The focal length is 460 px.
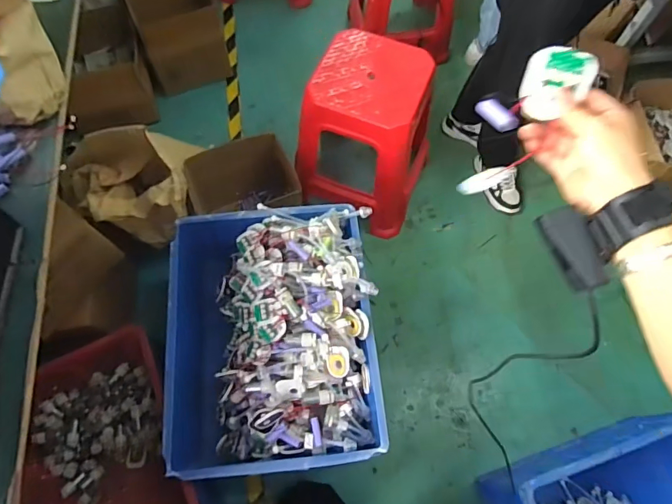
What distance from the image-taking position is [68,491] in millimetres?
1136

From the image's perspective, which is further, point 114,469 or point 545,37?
point 114,469

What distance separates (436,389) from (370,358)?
54.2 centimetres

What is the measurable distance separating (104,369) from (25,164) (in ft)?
2.149

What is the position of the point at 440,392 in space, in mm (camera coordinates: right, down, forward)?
(313, 423, 1365)

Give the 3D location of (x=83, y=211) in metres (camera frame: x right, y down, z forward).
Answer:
(-0.677, -0.108, 1.220)

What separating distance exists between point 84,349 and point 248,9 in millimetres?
1623

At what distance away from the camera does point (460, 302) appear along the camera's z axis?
1474mm

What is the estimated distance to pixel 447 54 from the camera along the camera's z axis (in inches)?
75.79

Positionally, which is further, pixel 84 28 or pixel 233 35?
pixel 233 35

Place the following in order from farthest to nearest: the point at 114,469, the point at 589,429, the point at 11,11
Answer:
the point at 589,429 → the point at 114,469 → the point at 11,11

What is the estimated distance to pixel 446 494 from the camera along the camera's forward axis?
1262 millimetres

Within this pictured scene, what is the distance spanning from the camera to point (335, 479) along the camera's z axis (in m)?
1.283

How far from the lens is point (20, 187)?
735 mm

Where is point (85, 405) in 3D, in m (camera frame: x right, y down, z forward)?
(-0.650, 0.398, 1.182)

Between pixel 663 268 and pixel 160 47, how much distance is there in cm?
183.7

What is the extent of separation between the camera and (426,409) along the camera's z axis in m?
1.345

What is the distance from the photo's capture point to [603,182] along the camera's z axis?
1.230ft

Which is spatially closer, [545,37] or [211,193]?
[545,37]

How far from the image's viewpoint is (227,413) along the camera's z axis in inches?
39.81

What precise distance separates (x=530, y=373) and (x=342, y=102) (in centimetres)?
96.2

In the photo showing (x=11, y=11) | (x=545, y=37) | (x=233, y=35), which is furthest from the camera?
(x=233, y=35)

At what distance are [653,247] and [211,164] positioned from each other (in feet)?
4.289
